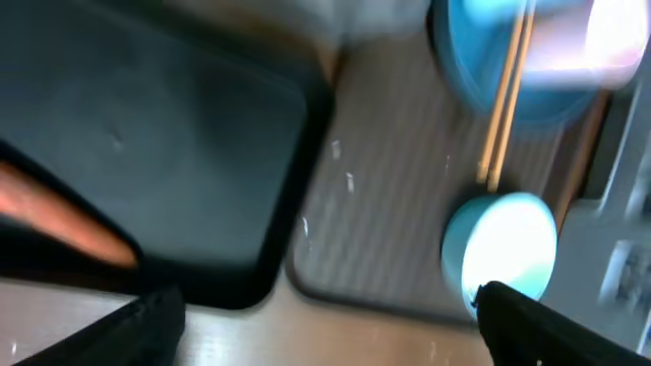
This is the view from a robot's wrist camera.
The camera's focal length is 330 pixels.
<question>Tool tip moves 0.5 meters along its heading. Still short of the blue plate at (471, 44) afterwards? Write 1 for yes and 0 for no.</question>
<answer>0</answer>
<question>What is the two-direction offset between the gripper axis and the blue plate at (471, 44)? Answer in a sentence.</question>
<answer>To center the blue plate at (471, 44) on the tool axis, the gripper moves 0.140 meters to the right and 0.054 meters up.</answer>
